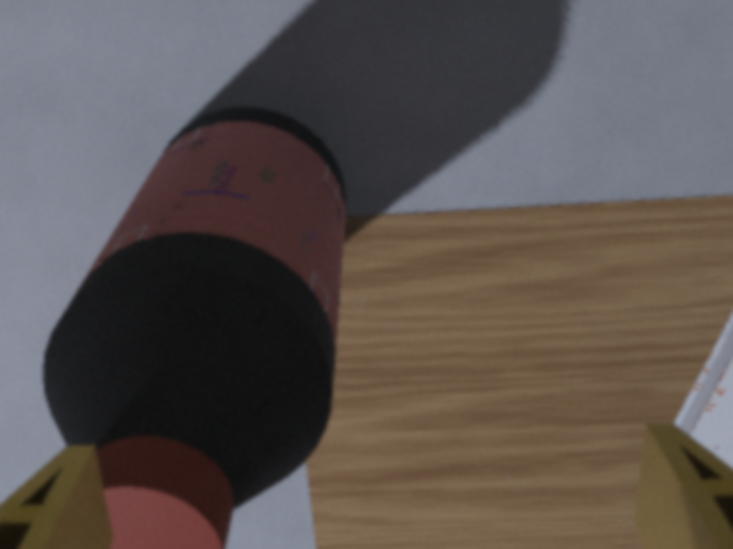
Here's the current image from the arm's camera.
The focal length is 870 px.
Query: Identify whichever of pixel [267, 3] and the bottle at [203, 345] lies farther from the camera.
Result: pixel [267, 3]
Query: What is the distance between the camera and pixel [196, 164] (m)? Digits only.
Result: 0.233
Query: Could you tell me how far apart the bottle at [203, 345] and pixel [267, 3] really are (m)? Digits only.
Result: 0.129
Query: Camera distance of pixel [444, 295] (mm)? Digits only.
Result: 308
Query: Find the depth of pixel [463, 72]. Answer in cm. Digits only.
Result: 27.0
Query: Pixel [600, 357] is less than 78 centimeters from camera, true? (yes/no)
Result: yes
